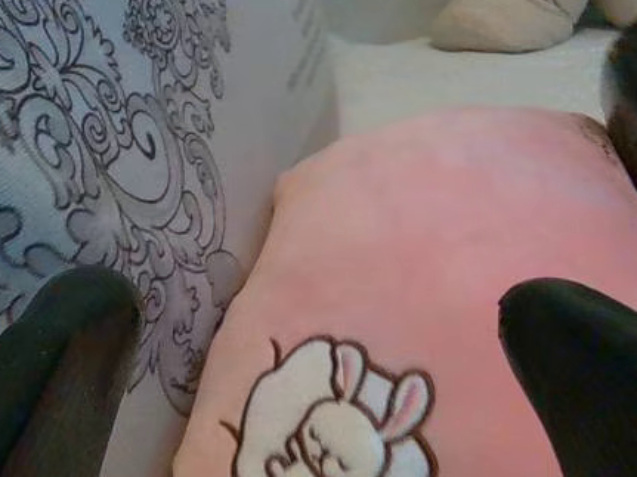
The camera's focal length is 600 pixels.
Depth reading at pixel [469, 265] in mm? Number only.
263

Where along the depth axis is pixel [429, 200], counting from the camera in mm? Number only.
311

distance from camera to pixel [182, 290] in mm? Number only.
246

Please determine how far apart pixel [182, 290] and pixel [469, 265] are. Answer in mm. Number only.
122

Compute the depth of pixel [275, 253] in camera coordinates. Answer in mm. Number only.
311

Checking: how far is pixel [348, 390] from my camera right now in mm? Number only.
219

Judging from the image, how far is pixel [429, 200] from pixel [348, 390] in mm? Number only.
127

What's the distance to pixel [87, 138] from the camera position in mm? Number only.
201

